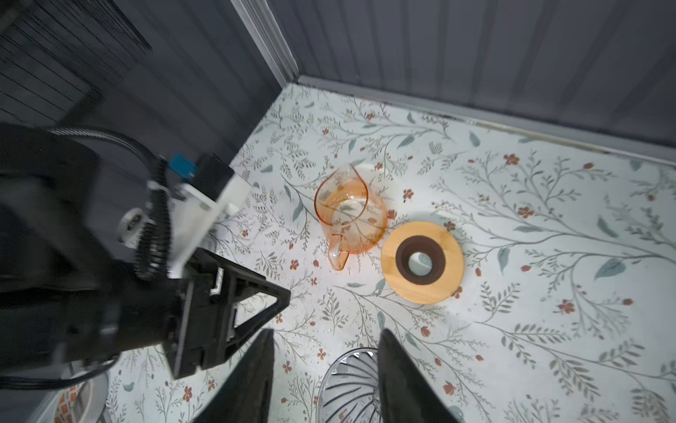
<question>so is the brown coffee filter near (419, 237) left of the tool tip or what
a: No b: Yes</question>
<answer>a</answer>
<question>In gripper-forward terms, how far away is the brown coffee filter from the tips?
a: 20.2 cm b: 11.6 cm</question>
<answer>a</answer>
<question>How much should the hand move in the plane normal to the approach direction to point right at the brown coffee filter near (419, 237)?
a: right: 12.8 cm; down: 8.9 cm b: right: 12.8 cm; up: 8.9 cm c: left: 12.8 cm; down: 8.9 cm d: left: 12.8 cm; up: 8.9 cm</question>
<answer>a</answer>
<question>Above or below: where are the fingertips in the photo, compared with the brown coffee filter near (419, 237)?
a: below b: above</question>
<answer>a</answer>
